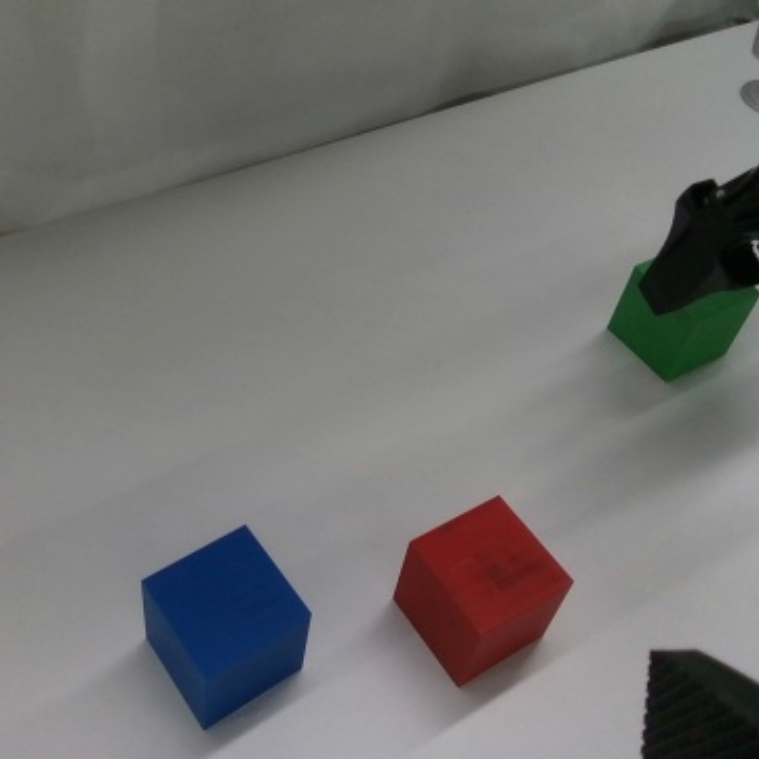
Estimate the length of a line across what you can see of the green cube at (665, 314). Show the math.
True size ≈ 6.0 cm
Endpoints: (623, 295), (730, 344)
Apparent size = sqrt((730 - 623)^2 + (344 - 295)^2) = 118 px
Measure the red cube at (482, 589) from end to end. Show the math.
True size ≈ 6.3 cm
Endpoints: (437, 527), (524, 646)
Apparent size = sqrt((524 - 437)^2 + (646 - 527)^2) = 147 px
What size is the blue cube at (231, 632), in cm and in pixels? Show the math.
True size ≈ 6.3 cm
Endpoints: (184, 558), (267, 688)
Apparent size = sqrt((267 - 184)^2 + (688 - 558)^2) = 154 px
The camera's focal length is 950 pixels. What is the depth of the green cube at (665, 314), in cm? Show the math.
Distance = focal length * true size / apparent size = 950 * 6.0 / 118 = 48.3 cm
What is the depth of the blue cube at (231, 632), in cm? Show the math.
Distance = focal length * true size / apparent size = 950 * 6.3 / 154 = 38.9 cm
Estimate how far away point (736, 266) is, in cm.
44.0
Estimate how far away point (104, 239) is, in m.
0.563
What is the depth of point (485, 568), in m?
0.374
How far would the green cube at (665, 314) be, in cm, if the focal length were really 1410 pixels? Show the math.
Distance = focal length * true size / apparent size = 1410 * 6.0 / 118 = 71.7 cm
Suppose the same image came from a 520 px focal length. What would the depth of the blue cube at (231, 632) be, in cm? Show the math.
Distance = focal length * true size / apparent size = 520 * 6.3 / 154 = 21.3 cm
